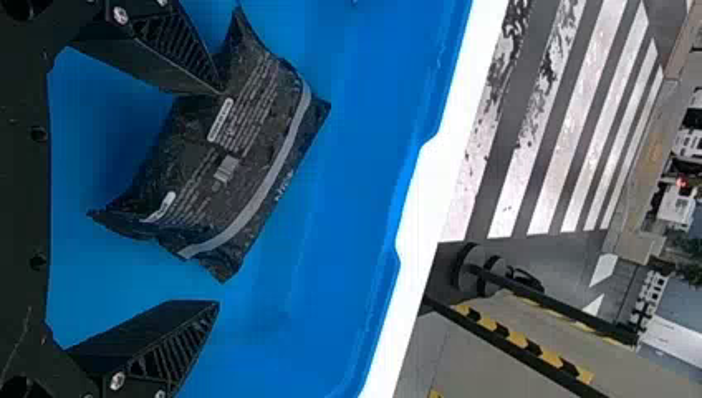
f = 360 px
Input: Is point (x=565, y=188) less than 700 centimetres away from where the picture was taken?
[1] No [2] Yes
Output: 2
Input: Looking at this photo, what's the depth of point (x=336, y=75)?
[1] 111.4 centimetres [2] 52.9 centimetres [3] 11.9 centimetres [4] 25.1 centimetres
Output: 4
Input: I want to know how far point (x=239, y=319) is from the camera.
[1] 25.7 centimetres [2] 48.5 centimetres
Output: 1
Input: please estimate depth for point (x=567, y=80)
[1] 38.7 centimetres [2] 72.5 centimetres [3] 255.0 centimetres [4] 136.0 centimetres
Output: 3
Input: What's the camera depth reading for point (x=283, y=224)?
[1] 46.4 centimetres [2] 26.0 centimetres
Output: 2
